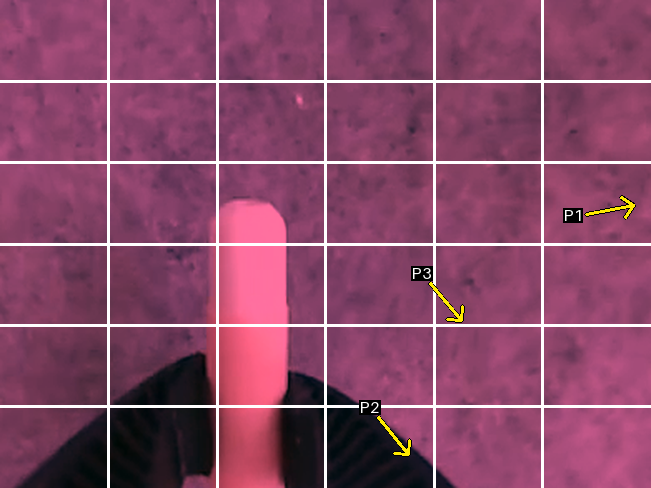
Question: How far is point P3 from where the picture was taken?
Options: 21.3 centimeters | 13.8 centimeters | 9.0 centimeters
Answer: 13.8 centimeters

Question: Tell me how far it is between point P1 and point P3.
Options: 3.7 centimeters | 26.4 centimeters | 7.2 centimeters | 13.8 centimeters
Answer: 3.7 centimeters

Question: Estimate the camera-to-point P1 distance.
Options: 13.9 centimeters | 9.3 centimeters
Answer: 13.9 centimeters

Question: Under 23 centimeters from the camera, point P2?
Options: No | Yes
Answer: Yes

